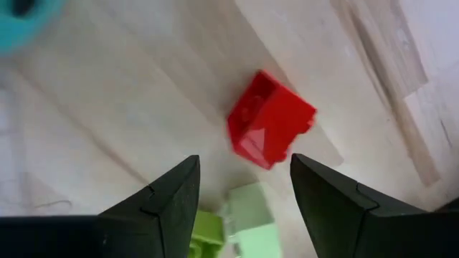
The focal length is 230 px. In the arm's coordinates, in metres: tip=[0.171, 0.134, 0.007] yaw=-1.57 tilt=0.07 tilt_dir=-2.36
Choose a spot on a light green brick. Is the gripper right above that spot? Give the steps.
Light green brick: pixel (244, 216)
Going straight down, the gripper lands at: (245, 148)
Gap right in the image ~ -0.003 m
Gap up in the image ~ -0.028 m
Image right, in the arm's axes = (cos(yaw), sin(yaw)) = (cos(-1.57), sin(-1.57)) = (0.001, -1.000)
Image up, in the arm's axes = (-sin(yaw), cos(yaw)) = (1.000, 0.001)
Move = gap right * image right + gap up * image up = -0.003 * (0.001, -1.000) + (-0.028) * (1.000, 0.001) = (-0.028, 0.003) m
Goal = tip + move = (0.171, 0.134) + (-0.028, 0.003) = (0.143, 0.137) m
Length of the move = sqrt((-0.028)**2 + 0.003**2) = 0.028 m
Lined up (within 0.02 m)? 0.028 >= 0.02, so no
